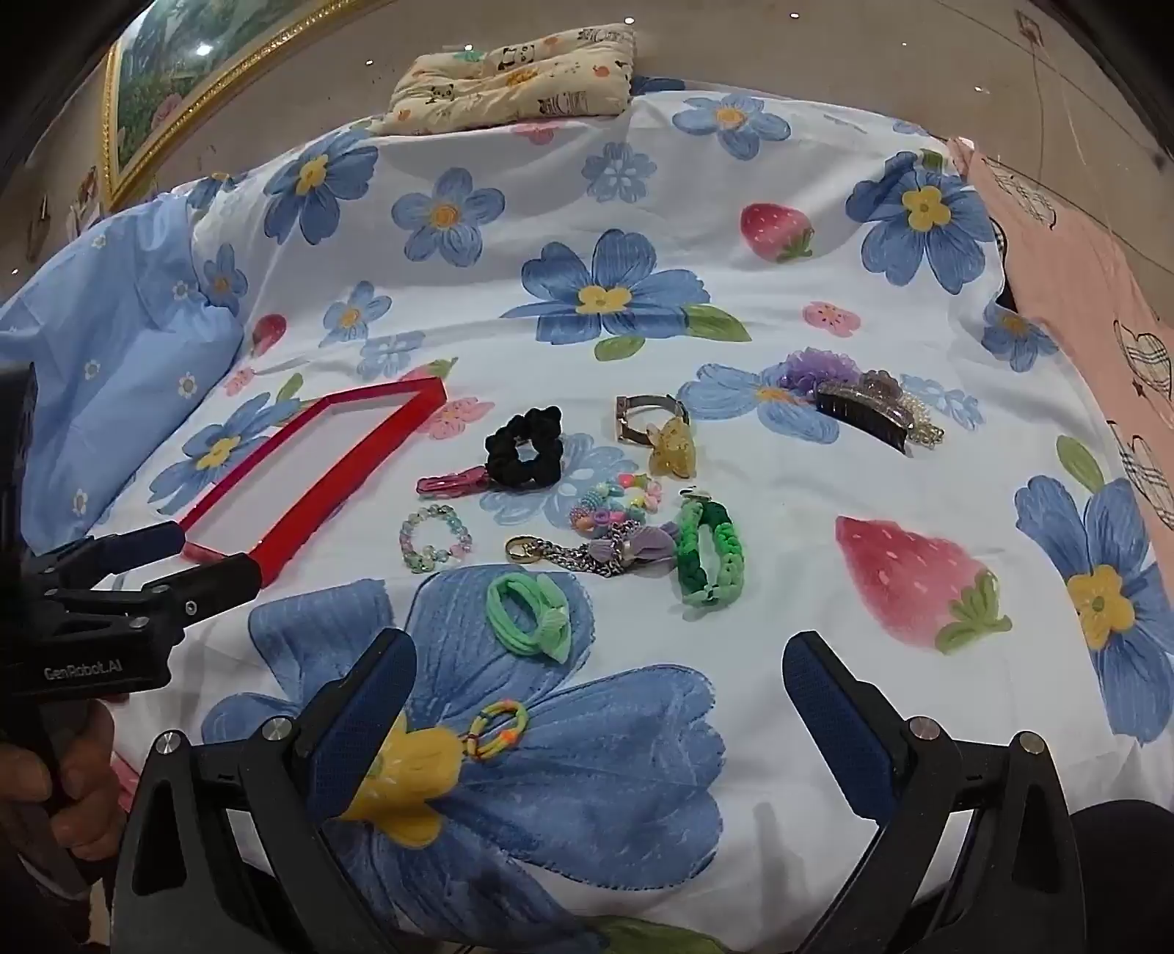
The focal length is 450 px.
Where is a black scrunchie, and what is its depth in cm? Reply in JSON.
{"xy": [540, 428], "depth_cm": 34.3}
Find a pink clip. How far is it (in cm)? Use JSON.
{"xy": [470, 481], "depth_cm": 32.1}
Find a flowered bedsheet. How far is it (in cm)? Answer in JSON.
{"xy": [735, 249], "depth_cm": 56.8}
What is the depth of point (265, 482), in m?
0.40
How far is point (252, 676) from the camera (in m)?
0.19
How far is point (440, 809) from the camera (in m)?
0.15
